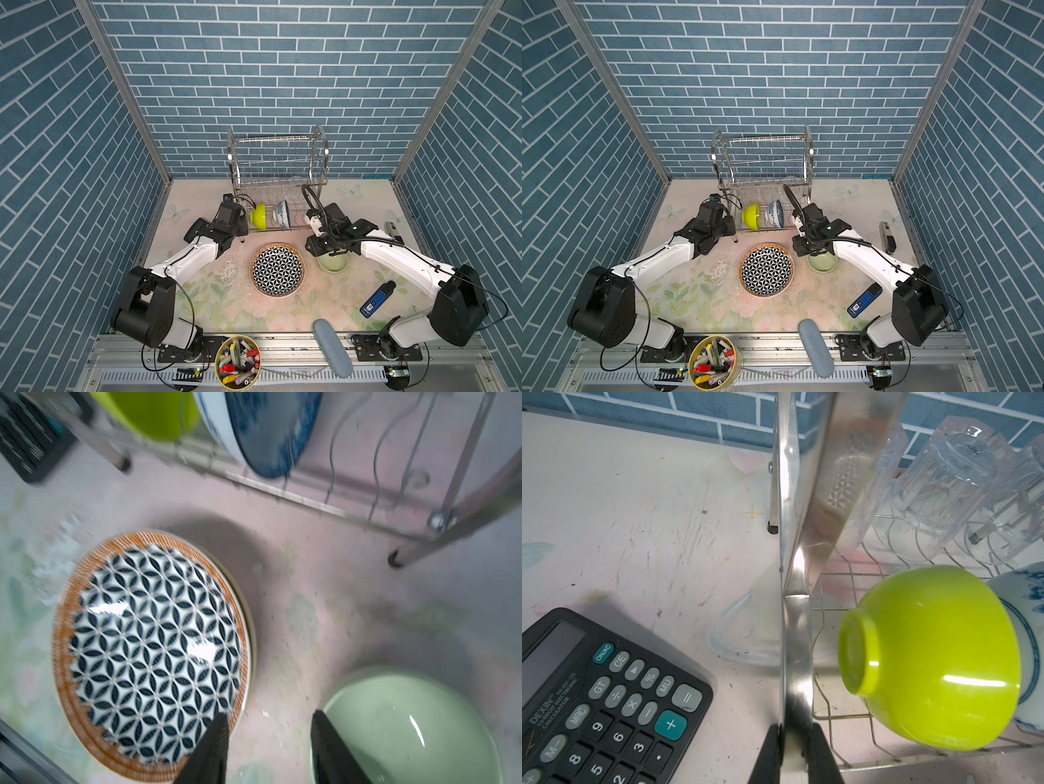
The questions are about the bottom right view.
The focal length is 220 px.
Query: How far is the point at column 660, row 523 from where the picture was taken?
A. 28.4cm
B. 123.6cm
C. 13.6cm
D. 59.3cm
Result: A
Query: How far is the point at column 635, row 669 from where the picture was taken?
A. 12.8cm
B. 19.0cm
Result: B
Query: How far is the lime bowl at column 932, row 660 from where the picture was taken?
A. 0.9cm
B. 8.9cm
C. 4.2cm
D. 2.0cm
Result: B
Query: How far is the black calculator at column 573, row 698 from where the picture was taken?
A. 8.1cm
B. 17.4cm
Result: B
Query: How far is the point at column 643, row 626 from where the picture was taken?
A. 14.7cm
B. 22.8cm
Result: B
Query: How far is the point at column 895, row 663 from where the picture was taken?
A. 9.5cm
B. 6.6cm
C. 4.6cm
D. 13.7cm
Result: A
